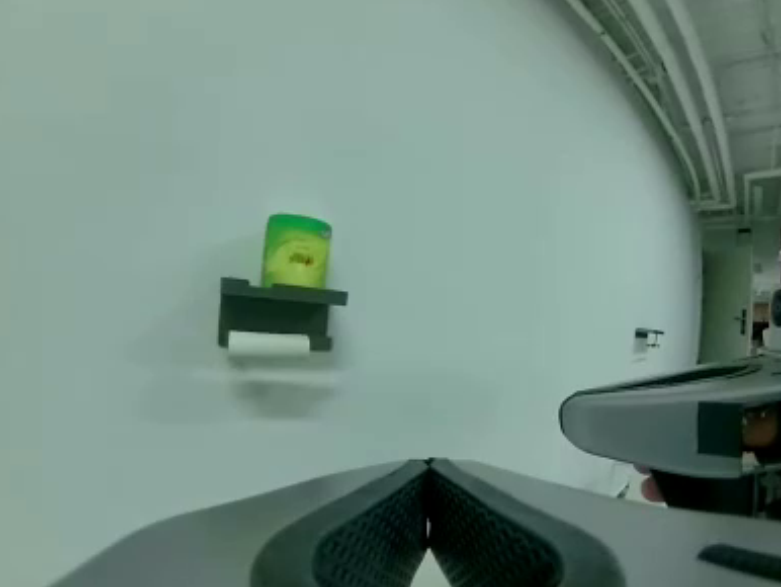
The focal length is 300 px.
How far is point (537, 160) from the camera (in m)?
0.81
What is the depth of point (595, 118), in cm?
105.2
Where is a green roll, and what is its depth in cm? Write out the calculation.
Location: (298, 243)
Endpoints: (263, 249), (328, 255)
Apparent size = sqrt((328 - 263)^2 + (255 - 249)^2) = 65 px
Actual size: about 8.8 cm
Depth = focal length * actual size / apparent size = 300 * 8.8 / 65 = 40.6 cm
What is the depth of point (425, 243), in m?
0.60
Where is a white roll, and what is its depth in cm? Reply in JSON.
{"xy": [243, 345], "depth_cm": 33.9}
